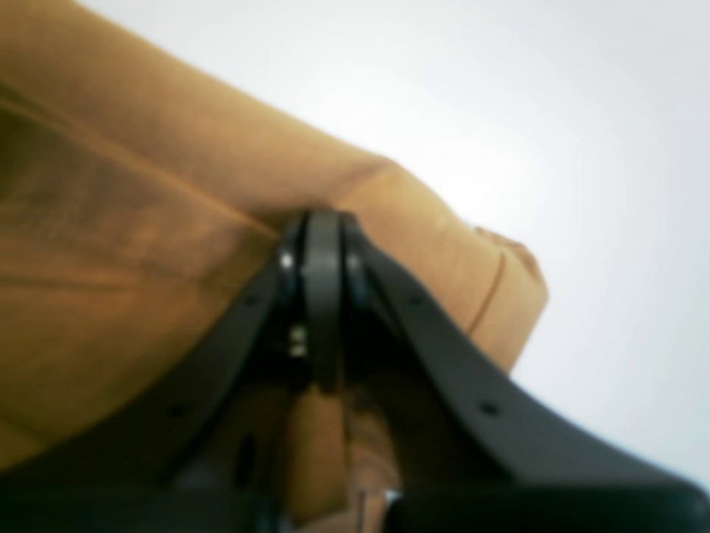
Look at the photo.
Input: Has the point at x=331, y=62 got more than 29 cm of space between it and the camera? True or false?
Output: False
Input: Which is nearer to us in this shot, the point at x=8, y=33 or the point at x=696, y=284?
Output: The point at x=8, y=33 is nearer the lens.
Input: Could you estimate how far the point at x=325, y=292 is from the camera? A rough figure will do.
Output: Roughly 9 cm.
Input: From where this photo was taken, how far away is the point at x=95, y=232? A rough figure will do.
Output: Its depth is about 10 cm.
Input: please estimate depth for the point at x=648, y=158
A rough figure will do.
Output: Approximately 19 cm.
Input: Find the depth of the point at x=708, y=246. A rough figure will do.
Output: I'd estimate 21 cm.
